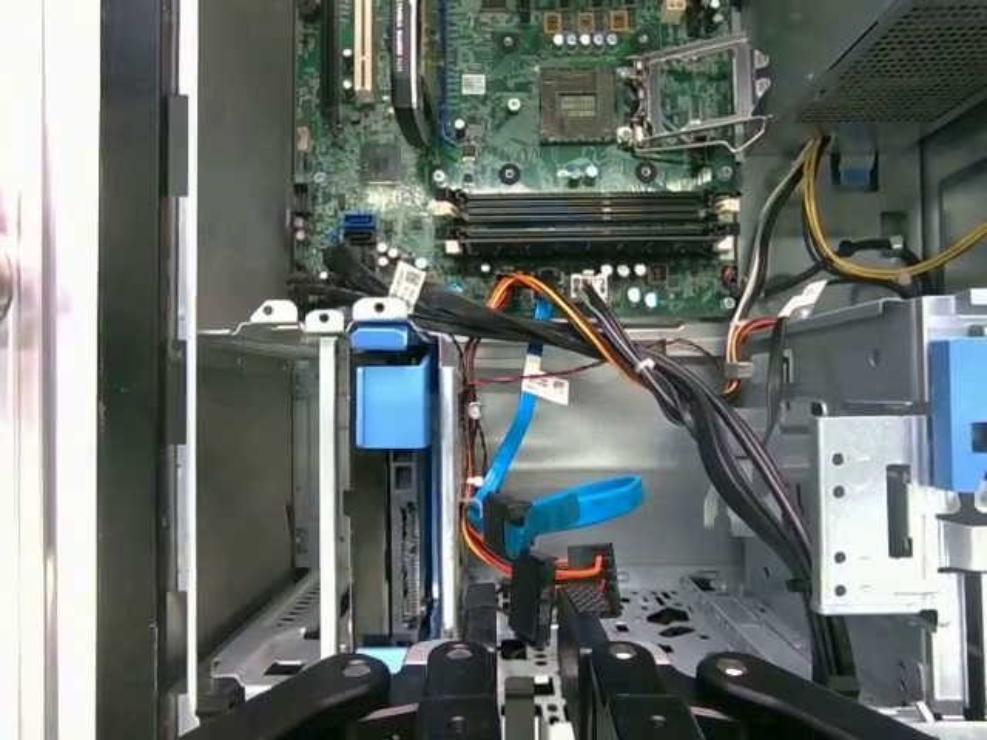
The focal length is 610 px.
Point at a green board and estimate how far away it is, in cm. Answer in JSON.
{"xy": [361, 165], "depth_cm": 33.8}
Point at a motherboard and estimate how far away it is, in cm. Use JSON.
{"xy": [485, 139], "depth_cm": 33.8}
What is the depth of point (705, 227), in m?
0.323
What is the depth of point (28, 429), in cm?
36.0
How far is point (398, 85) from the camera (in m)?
0.271
